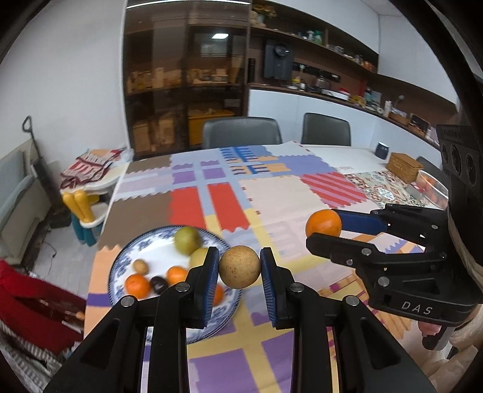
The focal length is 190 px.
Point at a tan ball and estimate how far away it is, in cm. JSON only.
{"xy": [239, 266], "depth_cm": 11.0}
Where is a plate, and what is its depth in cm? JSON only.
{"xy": [120, 266], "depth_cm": 25.5}
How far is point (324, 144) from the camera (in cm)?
98.9
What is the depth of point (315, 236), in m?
0.133
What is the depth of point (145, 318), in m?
0.063
